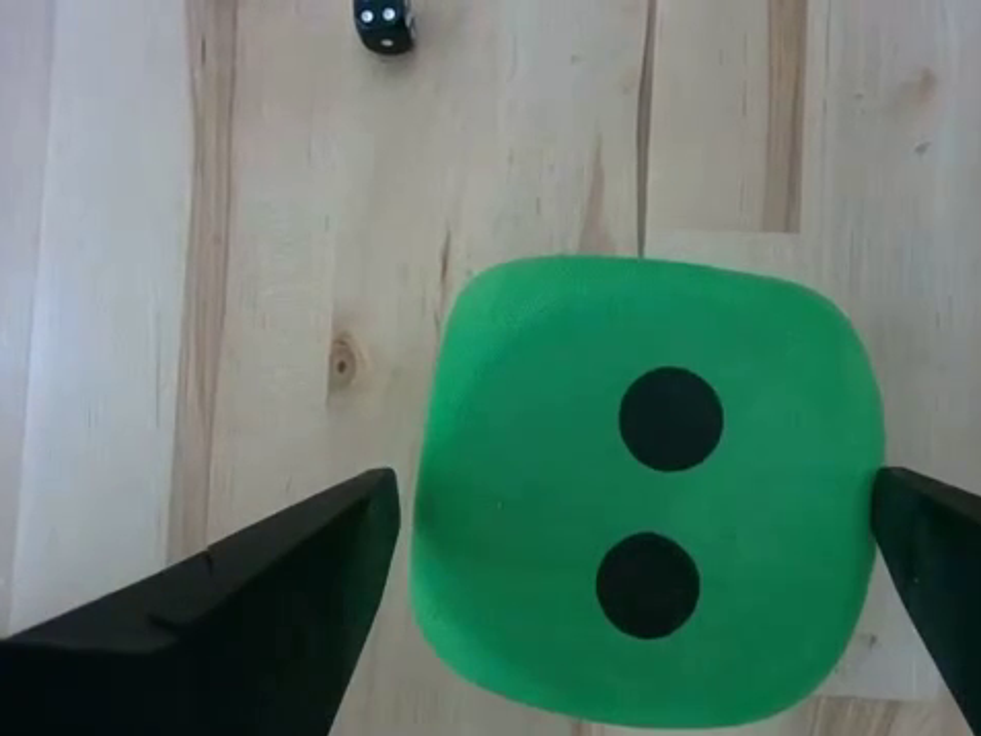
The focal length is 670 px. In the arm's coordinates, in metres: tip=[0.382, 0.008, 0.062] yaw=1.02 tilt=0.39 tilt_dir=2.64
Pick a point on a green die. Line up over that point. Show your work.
Green die: pixel (650, 455)
Spot straight below the gripper: (639, 491)
Error right in the image ~ 0.002 m
Error up in the image ~ 0.006 m
Image right, in the arm's axes = (cos(yaw), sin(yaw)) = (cos(1.02), sin(1.02)) = (0.523, 0.852)
Image up, in the arm's axes = (-sin(yaw), cos(yaw)) = (-0.852, 0.523)
Move = error right * image right + error up * image up = 0.002 * (0.523, 0.852) + 0.006 * (-0.852, 0.523) = (-0.004, 0.005) m
New position = tip + move = (0.382, 0.008) + (-0.004, 0.005) = (0.378, 0.013) m
Distance to move = sqrt((-0.004)**2 + 0.005**2) = 0.006 m
Lined up already (within 0.02 m)? 0.006 < 0.02, so yes
